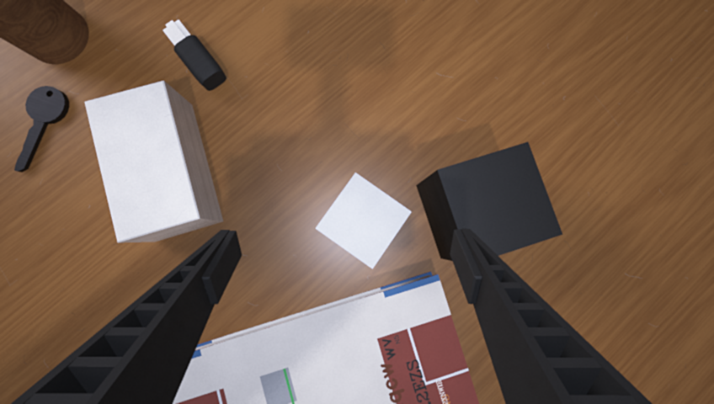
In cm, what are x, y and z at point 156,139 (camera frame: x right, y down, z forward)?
(-10.4, -3.3, 16.9)

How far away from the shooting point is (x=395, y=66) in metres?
0.214

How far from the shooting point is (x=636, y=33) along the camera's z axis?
222 millimetres

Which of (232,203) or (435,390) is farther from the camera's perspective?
(232,203)

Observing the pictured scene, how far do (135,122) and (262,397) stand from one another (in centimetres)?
16.0

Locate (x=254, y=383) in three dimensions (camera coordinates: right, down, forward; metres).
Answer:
(-0.055, 0.097, 0.175)

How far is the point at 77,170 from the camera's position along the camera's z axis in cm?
19.9

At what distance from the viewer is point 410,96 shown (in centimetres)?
21.2

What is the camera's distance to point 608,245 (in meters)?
0.206

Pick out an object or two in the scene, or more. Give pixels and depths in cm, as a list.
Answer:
- plug [194,56]: 19.5 cm
- block [152,163]: 16.8 cm
- key [42,116]: 19.9 cm
- cube [363,220]: 16.7 cm

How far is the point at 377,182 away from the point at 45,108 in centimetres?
20.8

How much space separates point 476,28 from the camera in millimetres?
219

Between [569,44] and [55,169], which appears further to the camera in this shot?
[569,44]

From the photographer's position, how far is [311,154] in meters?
0.206

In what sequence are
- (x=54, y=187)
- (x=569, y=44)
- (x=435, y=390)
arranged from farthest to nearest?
1. (x=569, y=44)
2. (x=54, y=187)
3. (x=435, y=390)

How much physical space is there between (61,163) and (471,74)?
264 millimetres

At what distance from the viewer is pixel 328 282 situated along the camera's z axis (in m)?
0.198

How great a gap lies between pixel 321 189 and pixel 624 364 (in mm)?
213
